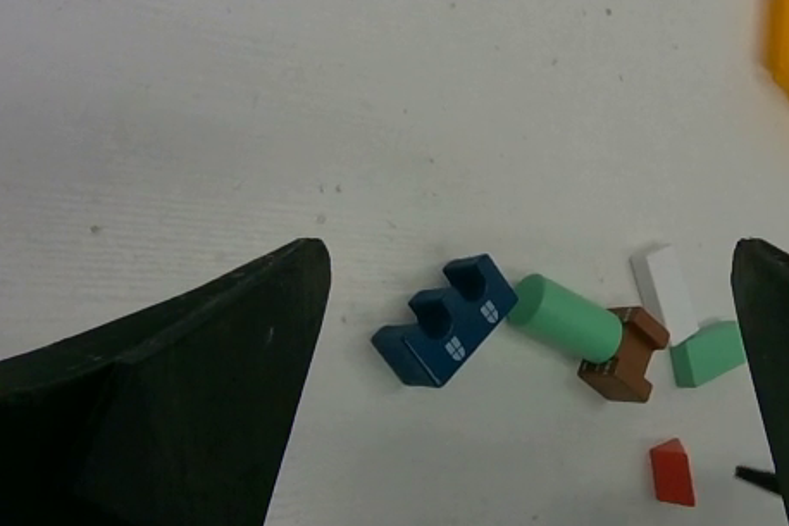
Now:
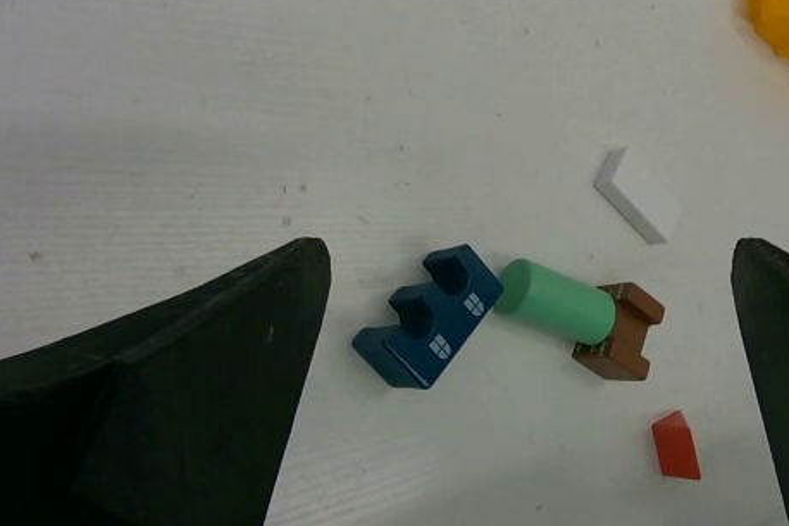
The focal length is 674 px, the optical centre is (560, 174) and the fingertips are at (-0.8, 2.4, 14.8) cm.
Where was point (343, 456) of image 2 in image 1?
[356, 446]
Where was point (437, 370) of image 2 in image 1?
[450, 371]
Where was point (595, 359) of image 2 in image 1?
[599, 377]
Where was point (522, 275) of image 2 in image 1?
[536, 289]
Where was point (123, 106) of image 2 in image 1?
[184, 99]
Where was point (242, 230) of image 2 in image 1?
[278, 223]
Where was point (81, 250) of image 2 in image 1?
[136, 228]
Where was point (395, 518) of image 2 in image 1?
[400, 511]
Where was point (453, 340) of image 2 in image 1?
[468, 344]
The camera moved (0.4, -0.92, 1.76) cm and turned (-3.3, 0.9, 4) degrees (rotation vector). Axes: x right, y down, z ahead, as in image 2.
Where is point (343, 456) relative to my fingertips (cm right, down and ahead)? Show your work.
Same point in image 1: (356, 446)
Lens distortion: small
Without the rotation = (356, 446) rotated by (3.3, -0.9, -4) degrees = (367, 417)
Shift in y = 417 - 456 = -39 px
Pixels from centre = 417 - 174 = 243 px
Depth = (focal length × move down - pixels from centre × move ahead) / shift = (674 × (-0.92) - 243 × 1.76) / (-39) = (-620.08 - 427.68) / (-39) = -1047.76 / (-39) = 26.9 cm
Right of the camera ≈ -8.7 cm
Down from the camera ≈ 11.4 cm
Offset = (right, down, depth) - fingertips = (-8.7, 11.4, 26.9) - (-0.8, 2.4, 14.8) = (-7.9, 9.0, 12.1) cm
If I closed now, would that point be between the fingertips? no
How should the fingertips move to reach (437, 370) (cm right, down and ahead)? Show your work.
Same point in image 1: (450, 371)
Lens distortion: small
Without the rotation = (450, 371) rotated by (3.3, -0.9, -4) degrees = (453, 337)
Shift in y = 337 - 370 = -33 px
Pixels from centre = 337 - 174 = 163 px
Depth = (focal length × move down - pixels from centre × move ahead) / shift = (674 × (-0.92) - 163 × 1.76) / (-33) = (-620.08 - 286.88) / (-33) = -906.96 / (-33) = 27.5 cm
Right of the camera = (x - centre x) × depth / focal length = (437 - 560) × 27.5 / 674 = -5.0 cm
Down from the camera = (y - centre y) × depth / focal length = (370 - 174) × 27.5 / 674 = 8.0 cm
Offset = (right, down, depth) - fingertips = (-5.0, 8.0, 27.5) - (-0.8, 2.4, 14.8) = (-4.2, 5.6, 12.7) cm
If I closed now, would that point be between the fingertips? no
